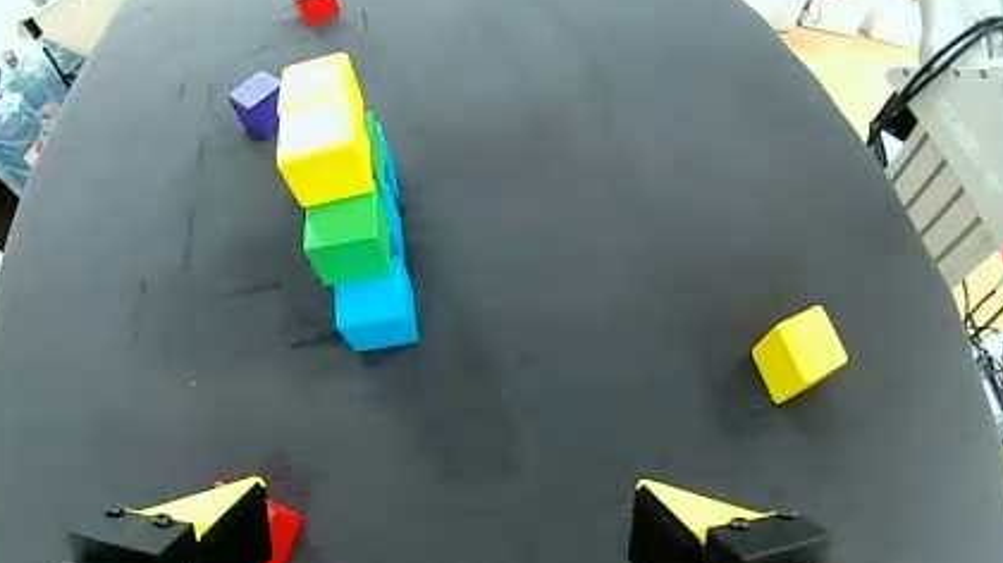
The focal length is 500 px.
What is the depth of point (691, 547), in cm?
7.3
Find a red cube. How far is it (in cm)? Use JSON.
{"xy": [316, 1], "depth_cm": 34.8}
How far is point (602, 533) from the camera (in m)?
0.183
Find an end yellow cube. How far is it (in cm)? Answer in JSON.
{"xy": [316, 79], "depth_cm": 18.8}
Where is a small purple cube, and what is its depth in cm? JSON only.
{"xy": [251, 101], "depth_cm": 28.1}
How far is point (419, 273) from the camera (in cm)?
24.6
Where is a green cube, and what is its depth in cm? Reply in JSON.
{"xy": [347, 244], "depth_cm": 18.9}
